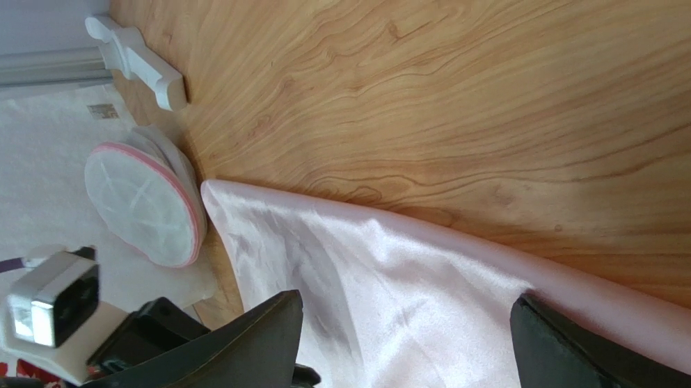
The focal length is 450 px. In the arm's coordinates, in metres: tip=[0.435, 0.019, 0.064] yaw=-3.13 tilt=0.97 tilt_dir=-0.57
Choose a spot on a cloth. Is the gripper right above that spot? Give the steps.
Cloth: at (409, 287)
Going straight down, the gripper lands at: (479, 268)
Offset right in the image ≈ -0.051 m
Offset up in the image ≈ -0.031 m
Image right, in the arm's axes = (cos(yaw), sin(yaw)) = (cos(-3.13), sin(-3.13)) = (-1.000, -0.012)
Image up, in the arm's axes = (-sin(yaw), cos(yaw)) = (0.012, -1.000)
Move = offset right × image right + offset up × image up = -0.051 × (-1.000, -0.012) + (-0.031) × (0.012, -1.000) = (0.051, 0.032) m
New position = tip + move = (0.435, 0.019) + (0.051, 0.032) = (0.486, 0.051) m
Length of the move = √(0.051² + 0.032²) = 0.060 m
Lined up (within 0.02 m)? 0.060 ≥ 0.02, so no
